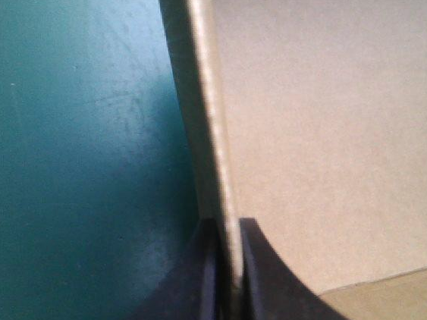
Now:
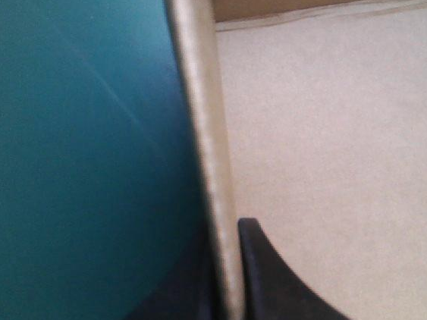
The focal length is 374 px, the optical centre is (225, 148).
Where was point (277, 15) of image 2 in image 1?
out of view
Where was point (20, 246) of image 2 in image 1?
[31, 128]
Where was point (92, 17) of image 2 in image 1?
out of view
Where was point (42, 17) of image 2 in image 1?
out of view
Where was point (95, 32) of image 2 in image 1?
out of view
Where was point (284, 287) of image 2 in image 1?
on the gripper
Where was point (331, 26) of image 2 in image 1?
out of view
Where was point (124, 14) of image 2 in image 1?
out of view
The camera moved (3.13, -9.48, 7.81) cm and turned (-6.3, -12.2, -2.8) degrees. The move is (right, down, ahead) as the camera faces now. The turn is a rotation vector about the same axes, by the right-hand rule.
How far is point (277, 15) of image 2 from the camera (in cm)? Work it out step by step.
Same point in image 1: out of view, so can't triangulate
Depth ≈ 17.8 cm
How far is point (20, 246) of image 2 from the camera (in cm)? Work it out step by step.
Same point in image 1: (31, 128)
Lens distortion: small
With the camera's turn undone = (31, 128) rotated by (6.3, 12.2, 2.8) degrees = (124, 83)
Parallax in y = 83 - 246 = -163 px
Pixels from centre = 83 - 148 = -65 px
Depth = (focal length × move down - pixels from centre × move ahead) / parallax = (374 × (-9.48) - (-65) × 7.81) / (-163) = (-3545.52 - (-507.65)) / (-163) = -3037.87 / (-163) = 18.6 cm
